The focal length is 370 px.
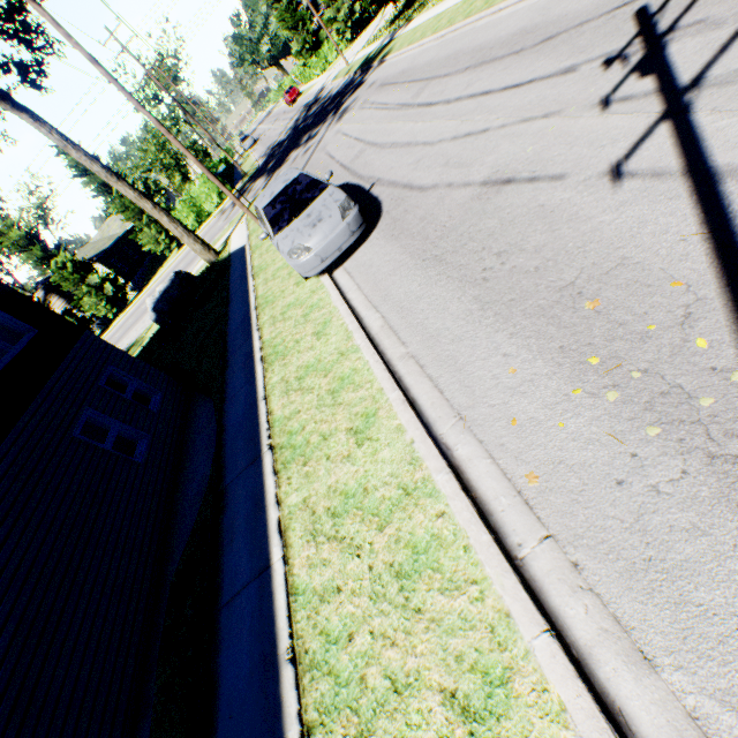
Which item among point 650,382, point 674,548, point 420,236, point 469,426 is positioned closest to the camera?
point 674,548

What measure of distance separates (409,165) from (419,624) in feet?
29.3

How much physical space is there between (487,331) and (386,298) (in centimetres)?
222

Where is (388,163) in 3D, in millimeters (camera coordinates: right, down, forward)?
(505, -5460, 9789)

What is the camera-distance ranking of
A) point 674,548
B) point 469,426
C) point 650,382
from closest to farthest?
point 674,548 < point 650,382 < point 469,426

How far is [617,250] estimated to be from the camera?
144 inches

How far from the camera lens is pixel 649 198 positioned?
375 cm

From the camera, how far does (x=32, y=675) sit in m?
5.18

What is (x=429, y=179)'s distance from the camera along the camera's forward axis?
7.51m

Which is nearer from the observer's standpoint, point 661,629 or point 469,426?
point 661,629

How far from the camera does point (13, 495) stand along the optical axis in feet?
21.4

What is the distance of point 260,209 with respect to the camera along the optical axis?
8.67 meters

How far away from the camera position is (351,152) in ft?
42.9

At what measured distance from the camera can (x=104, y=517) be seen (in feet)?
24.5

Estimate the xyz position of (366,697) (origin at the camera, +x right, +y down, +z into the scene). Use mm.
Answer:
(-21, 2447, 2752)

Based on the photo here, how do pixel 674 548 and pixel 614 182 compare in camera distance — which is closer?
pixel 674 548

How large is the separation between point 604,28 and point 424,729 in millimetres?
9854

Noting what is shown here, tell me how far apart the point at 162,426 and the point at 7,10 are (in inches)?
710

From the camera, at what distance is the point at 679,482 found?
7.81 ft

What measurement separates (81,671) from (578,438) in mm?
7724

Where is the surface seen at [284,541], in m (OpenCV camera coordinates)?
(-0.97, 1.97, 4.22)

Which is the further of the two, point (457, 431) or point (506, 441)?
point (457, 431)

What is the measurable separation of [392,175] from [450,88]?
11.2 ft
